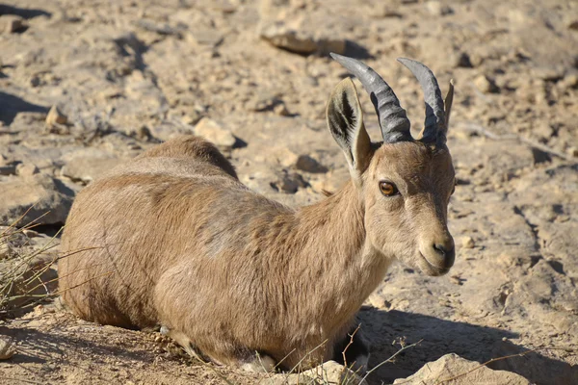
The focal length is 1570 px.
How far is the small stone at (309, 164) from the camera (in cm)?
1906.2
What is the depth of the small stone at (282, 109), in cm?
2168.7
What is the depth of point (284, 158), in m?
19.19
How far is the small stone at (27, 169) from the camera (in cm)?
1634.4
